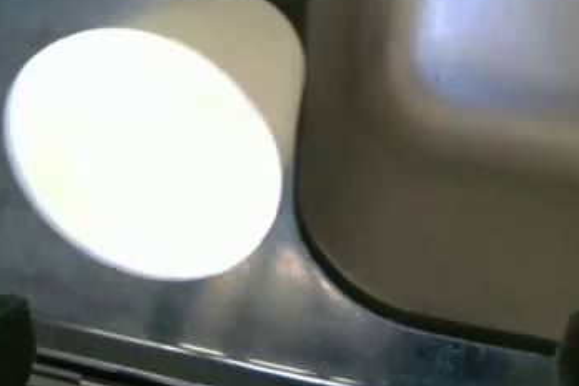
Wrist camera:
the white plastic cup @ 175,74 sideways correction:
2.9 cm to the left
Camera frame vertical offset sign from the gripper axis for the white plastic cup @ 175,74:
up
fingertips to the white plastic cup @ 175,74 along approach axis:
4.1 cm
